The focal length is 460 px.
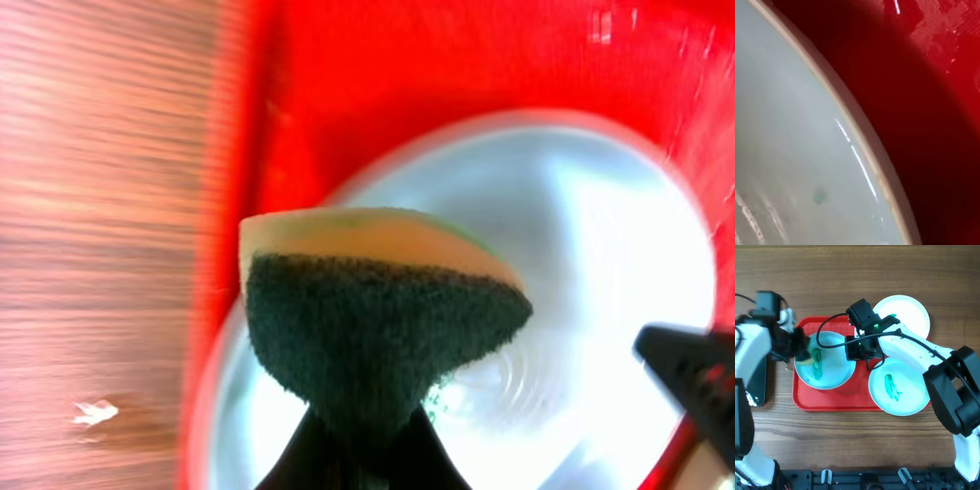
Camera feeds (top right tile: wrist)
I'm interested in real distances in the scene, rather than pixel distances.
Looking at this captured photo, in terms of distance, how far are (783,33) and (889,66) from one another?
0.071 ft

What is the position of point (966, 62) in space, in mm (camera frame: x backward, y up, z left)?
(-83, 11, -20)

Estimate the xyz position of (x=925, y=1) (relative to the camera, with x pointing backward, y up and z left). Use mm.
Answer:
(-84, 22, -13)

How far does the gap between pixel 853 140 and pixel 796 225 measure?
2.8 centimetres

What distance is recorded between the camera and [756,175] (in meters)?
0.109

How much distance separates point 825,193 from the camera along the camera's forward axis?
10.1 cm

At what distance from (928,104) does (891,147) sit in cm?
1.2

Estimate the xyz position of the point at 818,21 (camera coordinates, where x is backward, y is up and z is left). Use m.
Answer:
(-0.095, 0.020, 0.007)

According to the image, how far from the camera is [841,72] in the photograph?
0.095m

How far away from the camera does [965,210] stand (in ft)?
0.293

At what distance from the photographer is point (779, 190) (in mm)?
107

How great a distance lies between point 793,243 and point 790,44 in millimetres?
46

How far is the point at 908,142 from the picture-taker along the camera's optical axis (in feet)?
0.301

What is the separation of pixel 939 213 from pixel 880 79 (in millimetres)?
30

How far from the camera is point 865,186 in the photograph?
96mm

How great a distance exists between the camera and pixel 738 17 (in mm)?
101

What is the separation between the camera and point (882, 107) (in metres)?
0.093
